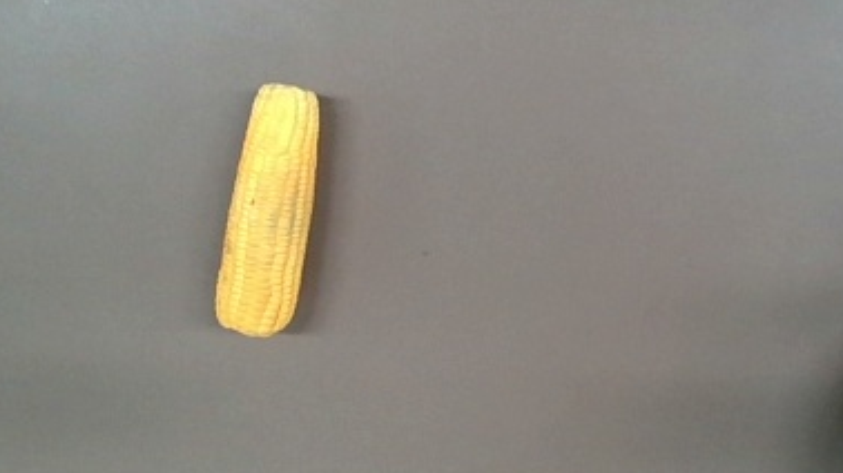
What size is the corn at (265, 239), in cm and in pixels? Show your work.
Physical span ≈ 15.0 cm
Edge pixels: (249, 333), (292, 87)
Span in the image = √((292 - 249)² + (333 - 87)²) = 250 px
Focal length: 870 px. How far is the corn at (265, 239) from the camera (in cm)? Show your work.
Depth = focal length × physical span / span in the image = 870 × 15.0 / 250 = 52.2 cm
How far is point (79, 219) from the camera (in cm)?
55.9
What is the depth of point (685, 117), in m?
0.55
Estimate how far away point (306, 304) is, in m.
0.57
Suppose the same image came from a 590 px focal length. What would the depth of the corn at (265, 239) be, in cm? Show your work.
Depth = focal length × physical span / span in the image = 590 × 15.0 / 250 = 35.4 cm
